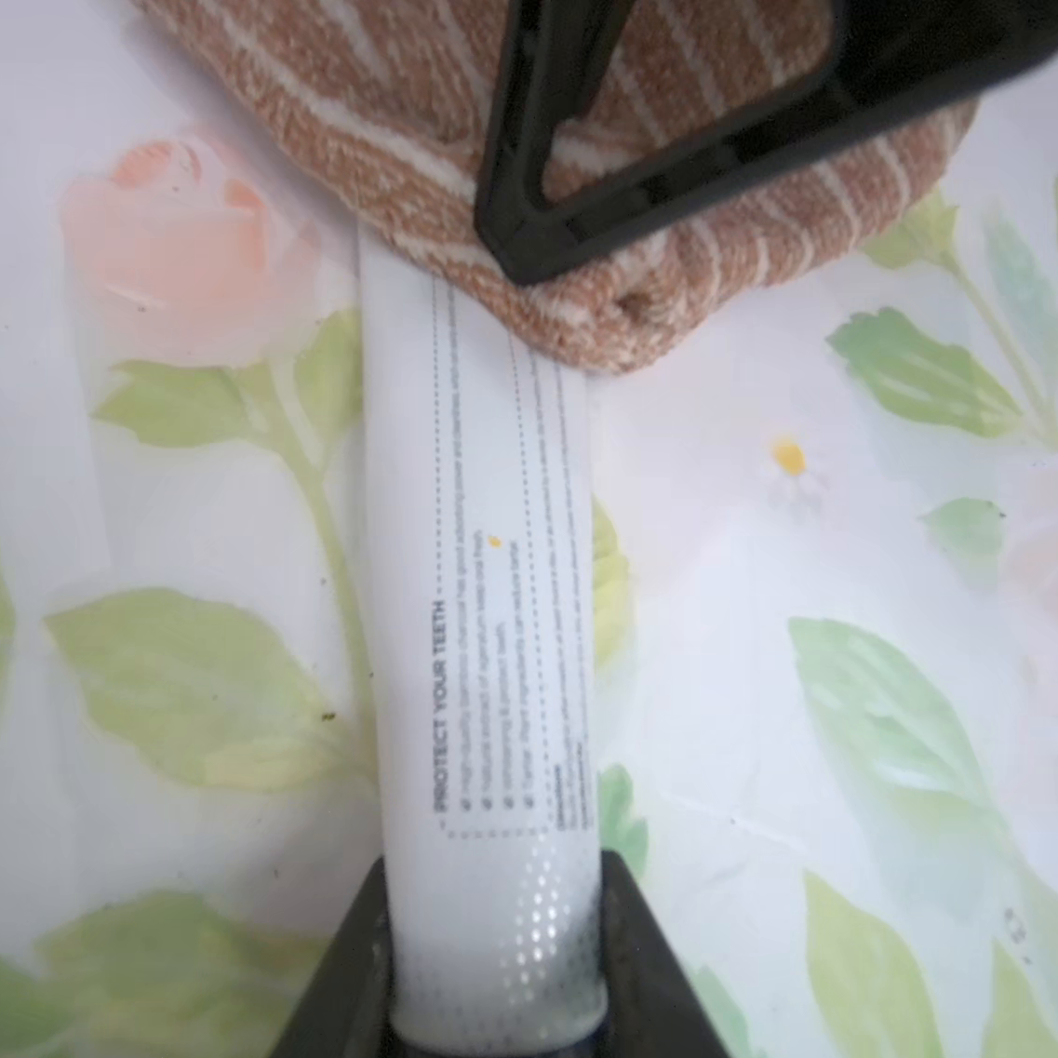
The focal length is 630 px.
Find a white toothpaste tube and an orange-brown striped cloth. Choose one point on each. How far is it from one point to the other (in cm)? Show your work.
White toothpaste tube: pixel (475, 595), depth ~ 9.9 cm
Orange-brown striped cloth: pixel (364, 79), depth ~ 11.5 cm
Offset across the image ~ 9.0 cm
Depth offset = 11.5 - 9.9 = 1.6 cm
Total distance = sqrt(offset across the image**2 + depth offset**2) = sqrt(9.0**2 + 1.6**2) = 9.1 cm
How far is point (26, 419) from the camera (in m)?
0.101
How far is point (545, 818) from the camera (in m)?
0.085
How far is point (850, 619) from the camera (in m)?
0.128
